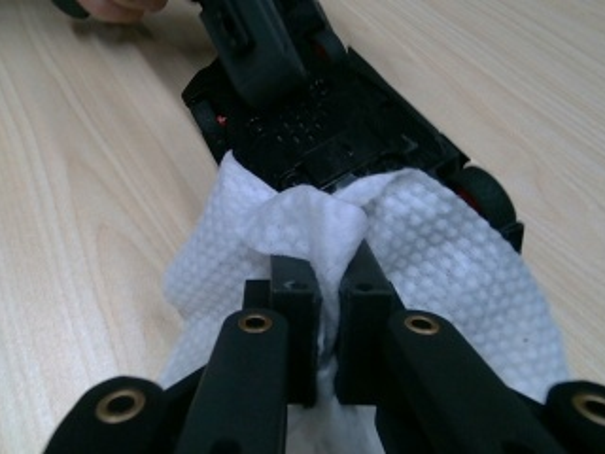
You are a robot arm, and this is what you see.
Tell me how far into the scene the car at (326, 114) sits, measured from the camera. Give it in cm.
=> It's roughly 14.9 centimeters from the lens.
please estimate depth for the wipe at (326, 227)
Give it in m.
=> Maybe 0.090 meters.
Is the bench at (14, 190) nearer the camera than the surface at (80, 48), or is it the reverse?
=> The bench at (14, 190) is nearer the lens.
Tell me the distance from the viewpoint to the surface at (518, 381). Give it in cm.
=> Around 9.8 centimeters.
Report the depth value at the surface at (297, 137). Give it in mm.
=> About 146 millimeters from the camera.
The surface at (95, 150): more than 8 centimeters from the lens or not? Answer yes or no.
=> Yes.
